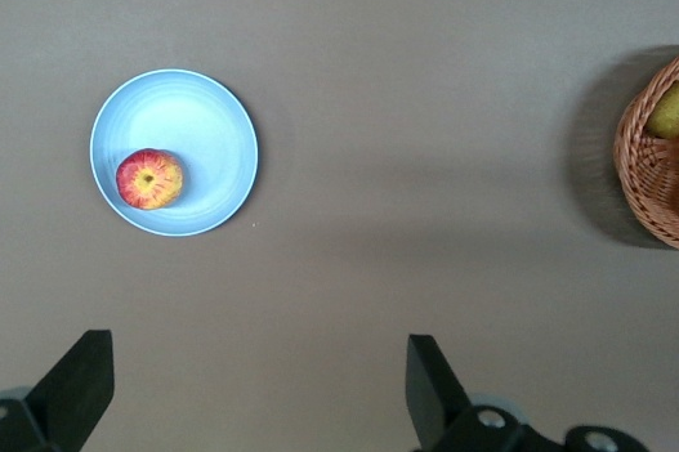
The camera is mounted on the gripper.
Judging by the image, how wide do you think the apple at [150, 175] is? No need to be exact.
approx. 3 inches
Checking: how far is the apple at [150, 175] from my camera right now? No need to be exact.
approx. 22 inches
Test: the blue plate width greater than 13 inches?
no
